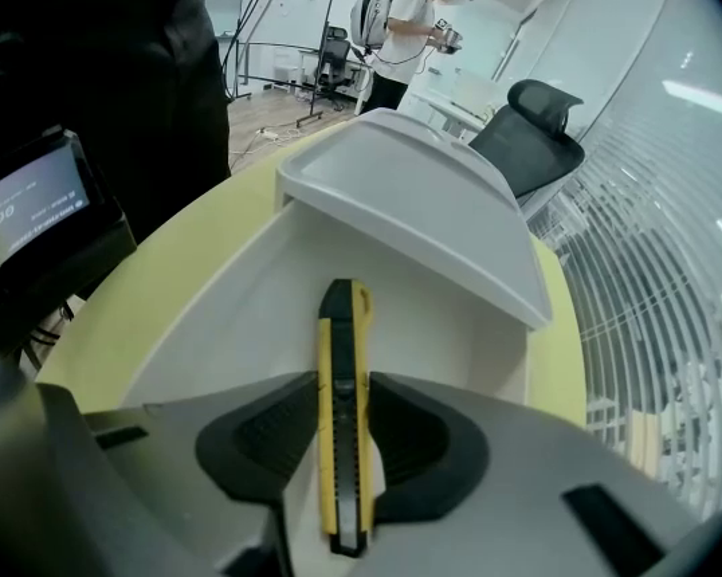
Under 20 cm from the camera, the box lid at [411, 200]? Yes.
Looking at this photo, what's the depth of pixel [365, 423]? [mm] 103 mm.
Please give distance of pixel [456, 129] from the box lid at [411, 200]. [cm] 121.7 cm.
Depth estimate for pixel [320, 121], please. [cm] 178.8 cm.
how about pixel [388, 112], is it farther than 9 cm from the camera Yes.
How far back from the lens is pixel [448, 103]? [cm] 89.3 cm.
